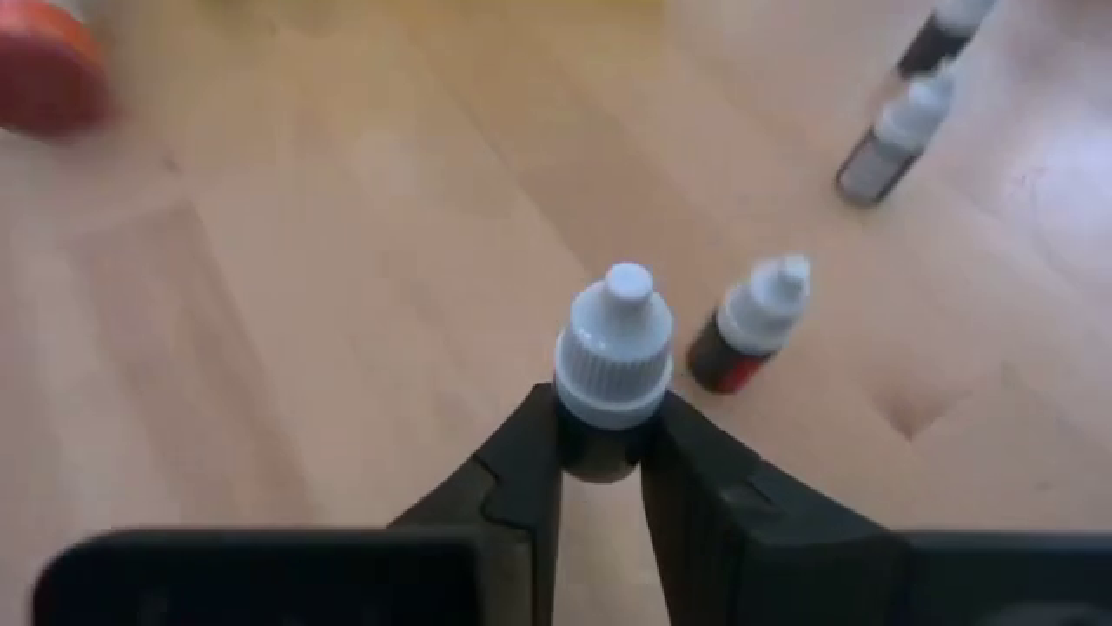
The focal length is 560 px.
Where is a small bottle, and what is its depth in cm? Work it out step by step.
Pixel: (742, 338)
Edge pixels: (724, 300), (784, 342)
Size in the image = sqrt((784 - 724)^2 + (342 - 300)^2) = 73 px
Real size: about 1.6 cm
Distance = focal length * real size / size in the image = 560 * 1.6 / 73 = 12.3 cm
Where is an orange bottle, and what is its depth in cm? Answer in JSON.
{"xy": [52, 63], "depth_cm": 16.0}
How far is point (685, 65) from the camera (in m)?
0.225
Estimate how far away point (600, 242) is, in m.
0.175
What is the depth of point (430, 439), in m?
0.139
